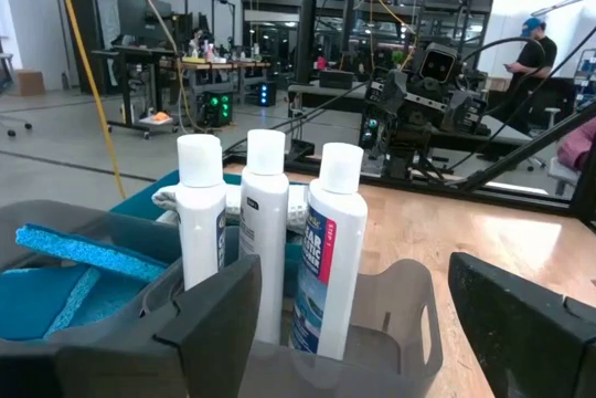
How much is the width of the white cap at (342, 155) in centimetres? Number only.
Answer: 2.5
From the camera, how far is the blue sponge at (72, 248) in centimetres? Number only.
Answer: 26.8
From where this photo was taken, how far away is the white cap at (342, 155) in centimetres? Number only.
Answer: 22.8
